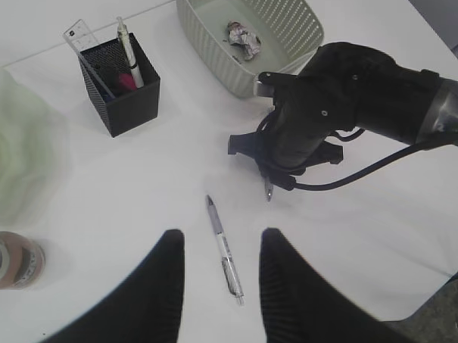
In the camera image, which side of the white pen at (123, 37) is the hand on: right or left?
right

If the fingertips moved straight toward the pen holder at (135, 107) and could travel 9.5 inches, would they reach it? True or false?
false

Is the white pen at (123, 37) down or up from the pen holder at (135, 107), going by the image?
up

